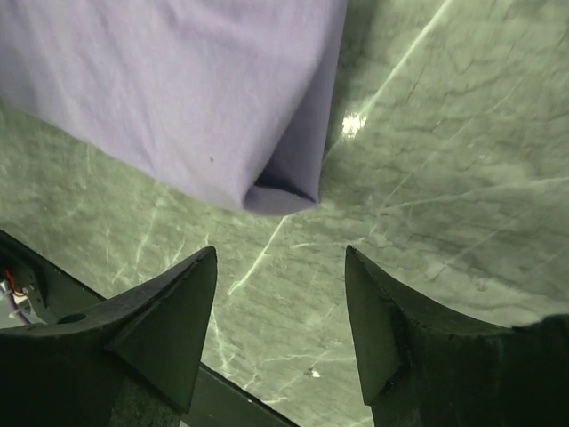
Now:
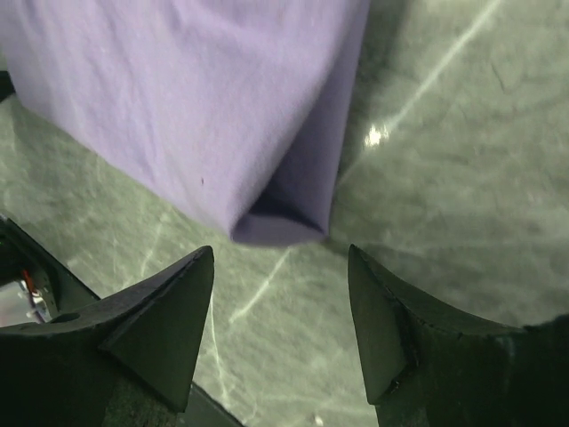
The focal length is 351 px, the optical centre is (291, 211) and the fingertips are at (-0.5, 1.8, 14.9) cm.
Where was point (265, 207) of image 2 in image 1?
[264, 181]
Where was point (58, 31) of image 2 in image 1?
[45, 27]
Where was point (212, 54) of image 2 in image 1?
[212, 48]
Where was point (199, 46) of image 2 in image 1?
[199, 41]
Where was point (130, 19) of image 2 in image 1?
[122, 15]
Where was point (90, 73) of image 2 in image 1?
[82, 67]
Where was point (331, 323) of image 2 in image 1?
[323, 282]
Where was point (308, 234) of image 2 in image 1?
[300, 204]
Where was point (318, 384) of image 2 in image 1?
[314, 340]
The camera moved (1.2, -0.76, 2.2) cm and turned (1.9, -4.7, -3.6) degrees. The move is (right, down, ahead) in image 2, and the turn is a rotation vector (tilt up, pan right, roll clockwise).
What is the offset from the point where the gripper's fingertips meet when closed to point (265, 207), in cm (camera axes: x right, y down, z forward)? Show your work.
Same point in image 1: (264, 181)
Lens distortion: small
Without the rotation = (264, 181) rotated by (-1.9, 4.7, 3.6) degrees = (294, 192)
Disparity in x = 294 − 265 = 29 px
Pixels from centre = 294 − 291 = 3 px
Depth = (focal length × move right − pixels from centre × move ahead) / disparity = (351 × 1.2 − 3 × 2.2) / 29 = (421.2 − 6.6) / 29 = 414.6 / 29 = 14.3 cm
Right of the camera = (x − centre x) × depth / focal length = (265 − 291) × 14.3 / 351 = -1.1 cm
Down from the camera = (y − centre y) × depth / focal length = (207 − 211) × 14.3 / 351 = -0.2 cm
From the fingertips = (right, down, depth) − fingertips = (-1.1, -0.2, 14.3) − (-0.5, 1.8, 14.9) = (-0.6, -2.0, -0.6) cm
If I closed now, would that point be between the fingertips? maybe
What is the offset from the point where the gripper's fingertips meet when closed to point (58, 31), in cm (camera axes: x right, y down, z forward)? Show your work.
Same point in image 1: (45, 27)
Lens distortion: small
Without the rotation = (45, 27) rotated by (-1.9, 4.7, 3.6) degrees = (100, 37)
Disparity in x = 100 − 58 = 42 px
Pixels from centre = 100 − 291 = -191 px
Depth = (focal length × move right − pixels from centre × move ahead) / disparity = (351 × 1.2 − (-191) × 2.2) / 42 = (421.2 − (-420.2)) / 42 = 841.4 / 42 = 20.0 cm
Right of the camera ≈ -13.5 cm
Down from the camera ≈ -10.4 cm
From the fingertips = (right, down, depth) − fingertips = (-13.5, -10.4, 20.0) − (-0.5, 1.8, 14.9) = (-13.0, -12.2, 5.1) cm
If I closed now, would that point be between the fingertips? no
